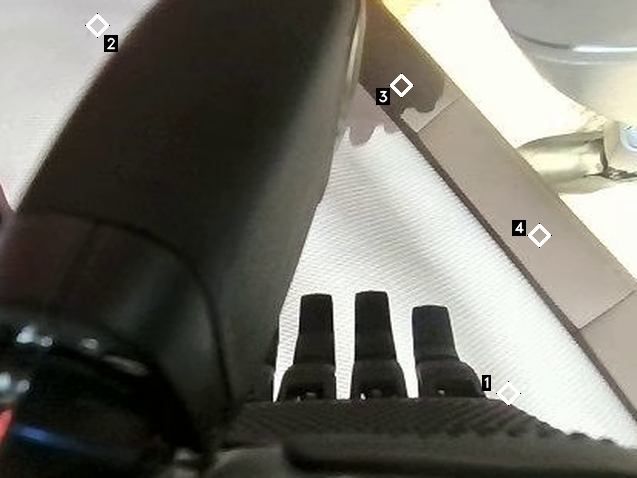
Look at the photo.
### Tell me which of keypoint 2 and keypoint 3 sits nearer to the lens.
keypoint 2

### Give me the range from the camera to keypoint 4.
approximately 17.4 in

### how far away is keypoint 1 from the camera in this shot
approximately 12.8 in

